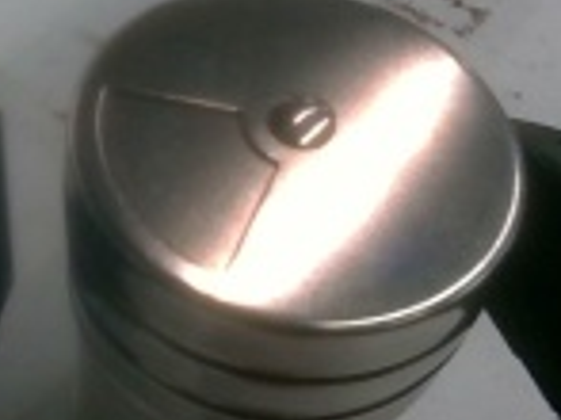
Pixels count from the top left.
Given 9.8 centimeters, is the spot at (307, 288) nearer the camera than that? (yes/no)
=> Yes.
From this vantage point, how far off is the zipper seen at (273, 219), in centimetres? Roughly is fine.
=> Not in this picture.
